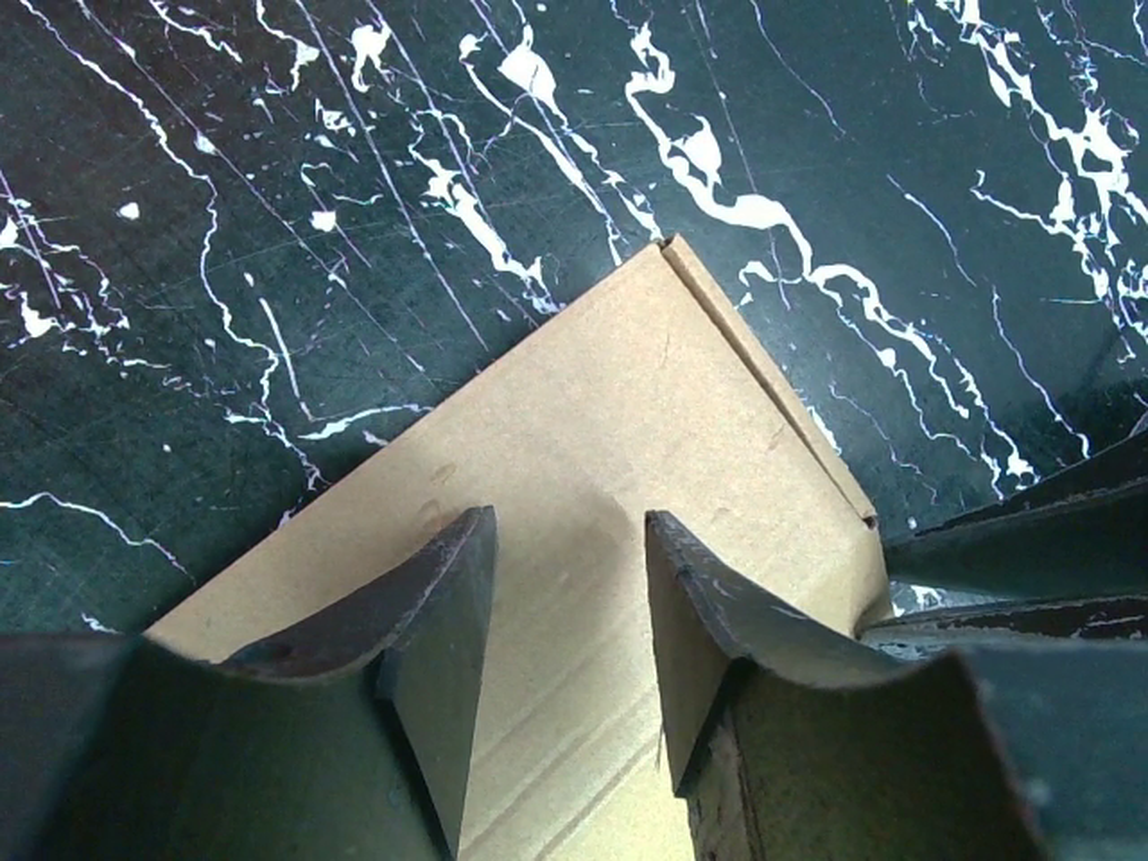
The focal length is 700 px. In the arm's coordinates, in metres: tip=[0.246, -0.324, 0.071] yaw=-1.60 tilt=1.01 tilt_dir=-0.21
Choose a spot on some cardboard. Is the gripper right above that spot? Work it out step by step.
Cardboard: at (643, 402)
Going straight down, the gripper lands at: (557, 527)
Offset right in the image: about 0.020 m
Offset up in the image: about 0.030 m
Image right, in the arm's axes = (cos(yaw), sin(yaw)) = (cos(-1.60), sin(-1.60)) = (-0.029, -1.000)
Image up, in the arm's axes = (-sin(yaw), cos(yaw)) = (1.000, -0.029)
Move = offset right * image right + offset up * image up = 0.020 * (-0.029, -1.000) + 0.030 * (1.000, -0.029) = (0.029, -0.021) m
Target = tip + move = (0.246, -0.324) + (0.029, -0.021) = (0.275, -0.345) m
Length of the move = sqrt(0.029^2 + (-0.021)^2) = 0.036 m
Lined up (within 0.02 m)? 0.036 >= 0.02, so no
